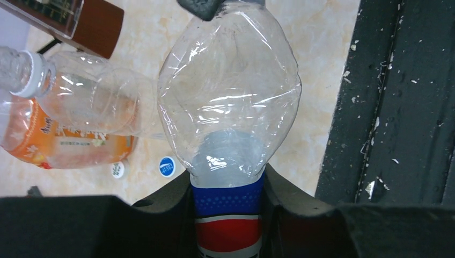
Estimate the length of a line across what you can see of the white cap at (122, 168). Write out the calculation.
Real size: about 3.2 cm
Opposite edges: (111, 173), (129, 166)
Size in the image = sqrt((129 - 111)^2 + (173 - 166)^2) = 19 px
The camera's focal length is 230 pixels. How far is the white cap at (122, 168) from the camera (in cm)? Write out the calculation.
Distance from the camera = focal length * real size / size in the image = 230 * 3.2 / 19 = 38.7 cm
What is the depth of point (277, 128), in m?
0.09
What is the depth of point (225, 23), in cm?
8.6
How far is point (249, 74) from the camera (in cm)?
8.8
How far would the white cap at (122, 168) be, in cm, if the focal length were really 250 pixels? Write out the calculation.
Distance from the camera = focal length * real size / size in the image = 250 * 3.2 / 19 = 42.1 cm
